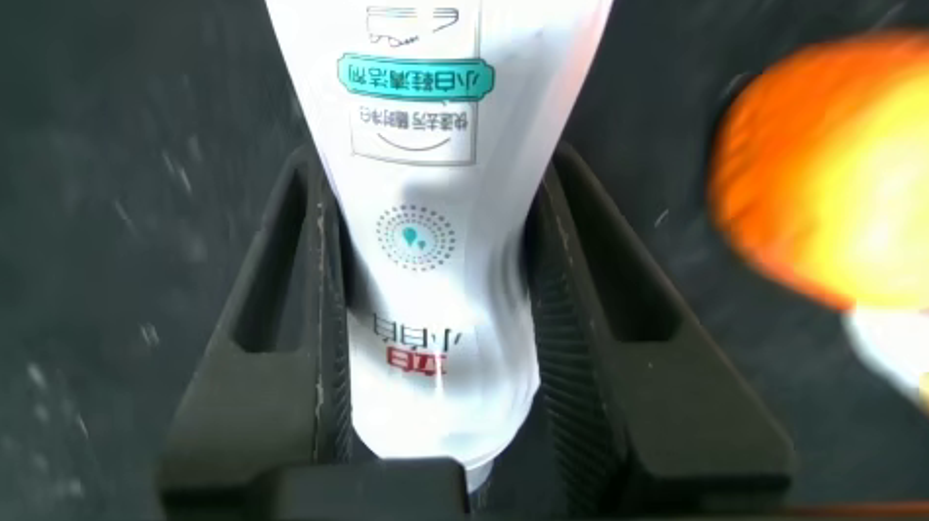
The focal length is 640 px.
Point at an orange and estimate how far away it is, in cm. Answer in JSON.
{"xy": [863, 179], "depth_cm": 14.8}
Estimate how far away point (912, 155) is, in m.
0.14
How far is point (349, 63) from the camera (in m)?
0.08
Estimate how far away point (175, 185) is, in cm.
20.7
